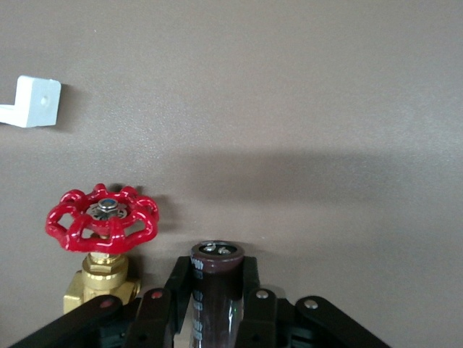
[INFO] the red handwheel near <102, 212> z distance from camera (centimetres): 13.8
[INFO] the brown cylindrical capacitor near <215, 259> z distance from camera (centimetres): 14.2
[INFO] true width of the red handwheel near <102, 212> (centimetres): 4.9
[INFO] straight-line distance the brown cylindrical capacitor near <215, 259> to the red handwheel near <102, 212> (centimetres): 6.1
